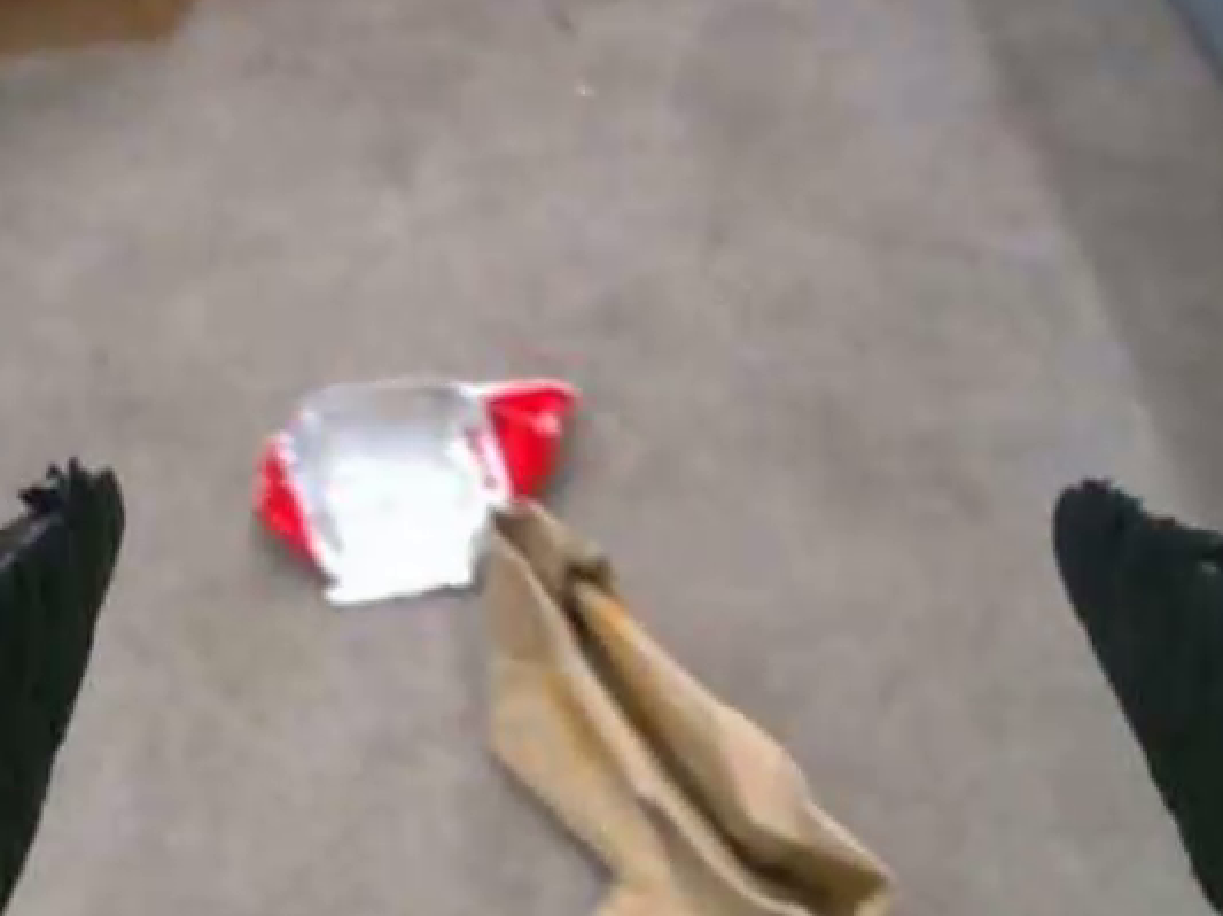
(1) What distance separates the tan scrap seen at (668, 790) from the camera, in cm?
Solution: 38.7 centimeters
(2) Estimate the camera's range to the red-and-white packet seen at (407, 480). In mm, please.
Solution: 522 millimeters
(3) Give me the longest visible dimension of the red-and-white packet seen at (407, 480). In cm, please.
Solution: 14.0 centimeters
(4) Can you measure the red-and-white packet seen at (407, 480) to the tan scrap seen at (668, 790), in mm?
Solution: 188 millimeters
